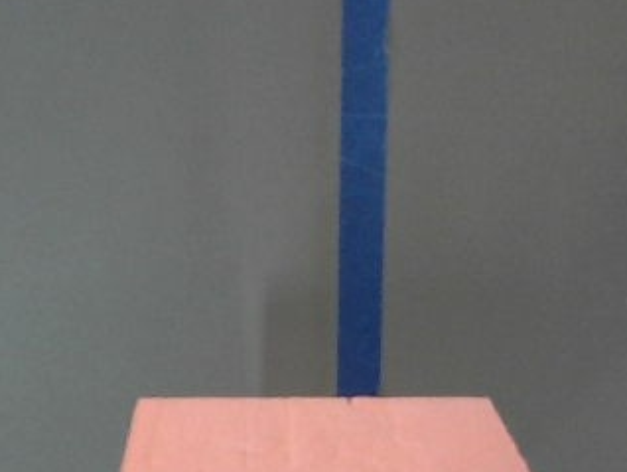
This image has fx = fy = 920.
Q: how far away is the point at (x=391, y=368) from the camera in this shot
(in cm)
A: 20.5 cm.
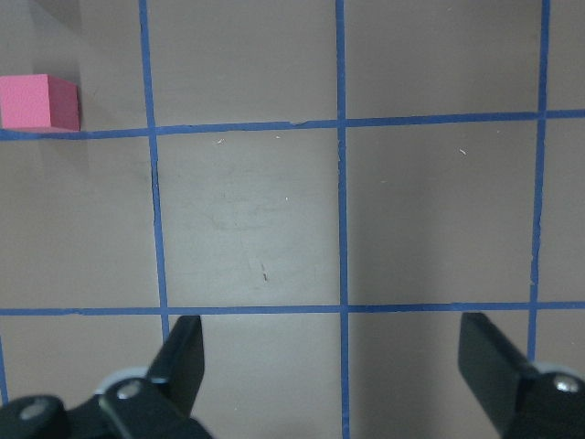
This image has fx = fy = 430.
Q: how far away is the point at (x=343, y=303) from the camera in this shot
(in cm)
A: 55.4 cm.
